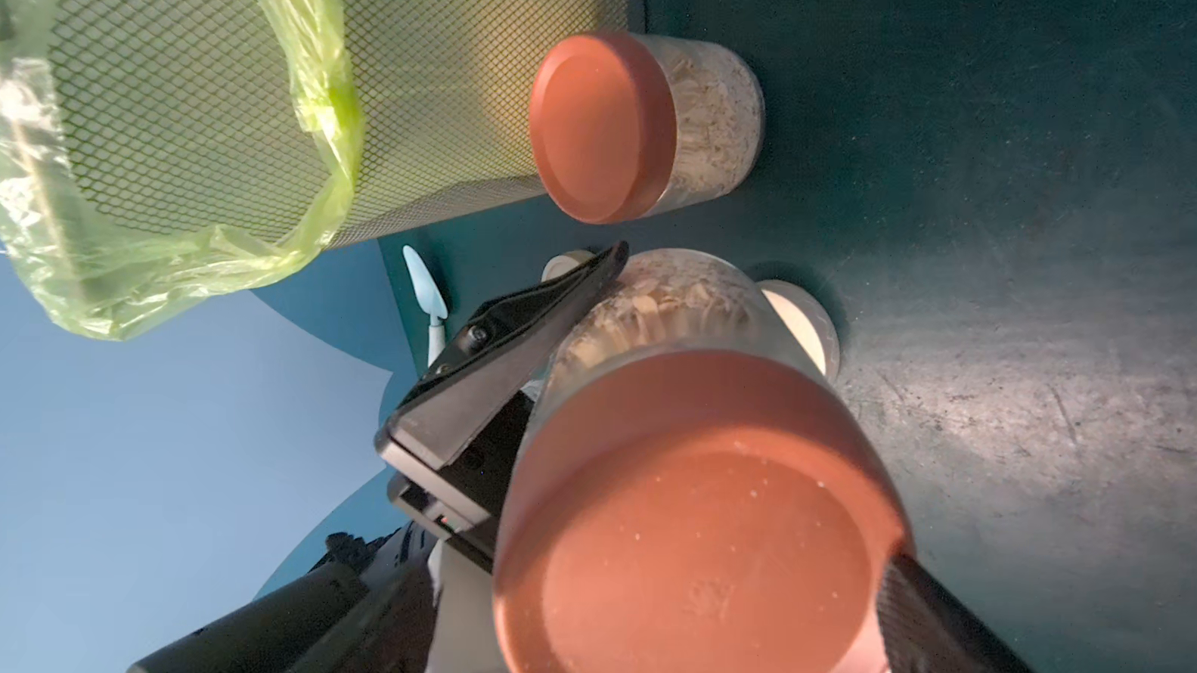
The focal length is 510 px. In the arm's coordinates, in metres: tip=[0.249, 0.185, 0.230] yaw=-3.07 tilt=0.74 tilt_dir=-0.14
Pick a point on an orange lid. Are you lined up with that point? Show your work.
Orange lid: at (697, 566)
Spot straight below the gripper: (650, 591)
Error right in the image ~ 0.007 m
Error up in the image ~ 0.005 m
Image right, in the arm's axes = (cos(yaw), sin(yaw)) = (cos(-3.07), sin(-3.07)) = (-0.997, -0.072)
Image up, in the arm's axes = (-sin(yaw), cos(yaw)) = (0.072, -0.997)
Move = error right * image right + error up * image up = 0.007 * (-0.997, -0.072) + 0.005 * (0.072, -0.997) = (-0.007, -0.005) m
Target = tip + move = (0.249, 0.185) + (-0.007, -0.005) = (0.242, 0.180) m
Length of the move = sqrt((-0.007)**2 + (-0.005)**2) = 0.009 m
Lined up (within 0.02 m)? 0.009 < 0.02, so yes
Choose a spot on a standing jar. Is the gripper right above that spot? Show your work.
Standing jar: at (705, 120)
Spot straight below the gripper: (650, 591)
Error right in the image ~ -0.103 m (measured parallel to the ground, though from here the point appears right of the landing spot)
Error up in the image ~ 0.078 m
Image right, in the arm's axes = (cos(yaw), sin(yaw)) = (cos(-3.07), sin(-3.07)) = (-0.997, -0.072)
Image up, in the arm's axes = (-sin(yaw), cos(yaw)) = (0.072, -0.997)
Move = error right * image right + error up * image up = -0.103 * (-0.997, -0.072) + 0.078 * (0.072, -0.997) = (0.108, -0.070) m
Target = tip + move = (0.249, 0.185) + (0.108, -0.070) = (0.357, 0.115) m
Length of the move = sqrt(0.108**2 + (-0.070)**2) = 0.129 m
Lined up (within 0.02 m)? 0.129 >= 0.02, so no
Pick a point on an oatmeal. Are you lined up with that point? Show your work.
Oatmeal: at (659, 305)
Spot straight below the gripper: (650, 591)
Error right in the image ~ -0.028 m
Error up in the image ~ 0.036 m
Image right, in the arm's axes = (cos(yaw), sin(yaw)) = (cos(-3.07), sin(-3.07)) = (-0.997, -0.072)
Image up, in the arm's axes = (-sin(yaw), cos(yaw)) = (0.072, -0.997)
Move = error right * image right + error up * image up = -0.028 * (-0.997, -0.072) + 0.036 * (0.072, -0.997) = (0.031, -0.034) m
Target = tip + move = (0.249, 0.185) + (0.031, -0.034) = (0.280, 0.151) m
Length of the move = sqrt(0.031**2 + (-0.034)**2) = 0.046 m
Lined up (within 0.02 m)? 0.046 >= 0.02, so no
